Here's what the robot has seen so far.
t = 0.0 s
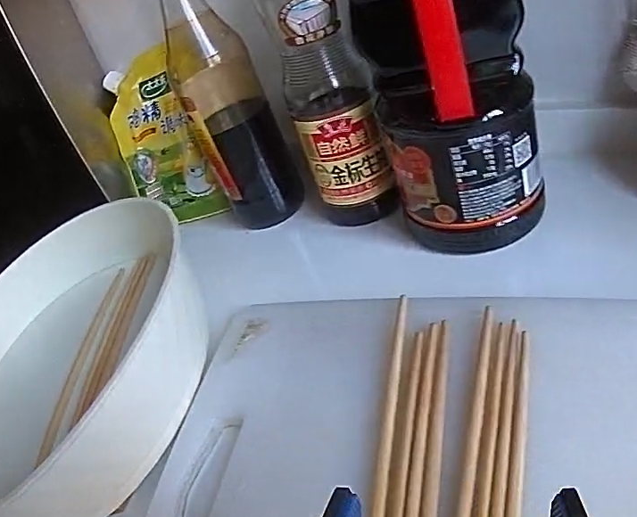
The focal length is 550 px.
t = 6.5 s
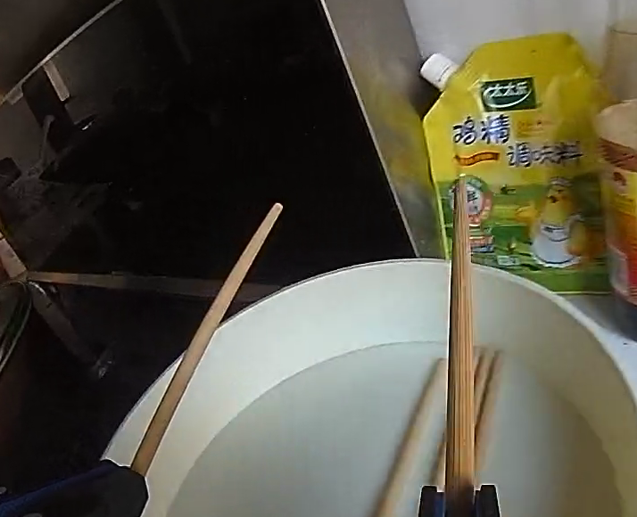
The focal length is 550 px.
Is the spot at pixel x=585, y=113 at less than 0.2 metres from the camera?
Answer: No.
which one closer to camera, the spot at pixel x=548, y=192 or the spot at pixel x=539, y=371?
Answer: It's the spot at pixel x=539, y=371.
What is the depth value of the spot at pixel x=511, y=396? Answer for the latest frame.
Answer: That's 0.269 metres.
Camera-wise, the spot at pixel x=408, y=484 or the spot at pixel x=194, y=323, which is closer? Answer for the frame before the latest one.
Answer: The spot at pixel x=408, y=484 sits closer.
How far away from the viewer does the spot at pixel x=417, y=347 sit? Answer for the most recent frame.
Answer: Estimated at 0.325 metres.
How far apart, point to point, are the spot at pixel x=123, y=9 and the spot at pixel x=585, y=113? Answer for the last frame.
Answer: I get 0.330 metres.
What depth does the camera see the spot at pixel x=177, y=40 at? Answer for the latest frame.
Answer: About 0.356 metres.
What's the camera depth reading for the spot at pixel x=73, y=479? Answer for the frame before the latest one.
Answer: It's about 0.261 metres away.
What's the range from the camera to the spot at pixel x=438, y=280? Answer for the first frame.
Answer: Looks like 0.353 metres.
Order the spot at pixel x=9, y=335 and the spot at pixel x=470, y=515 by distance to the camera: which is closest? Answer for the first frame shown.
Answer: The spot at pixel x=470, y=515 is closest.
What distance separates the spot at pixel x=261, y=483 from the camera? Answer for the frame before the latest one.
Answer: About 0.268 metres from the camera.
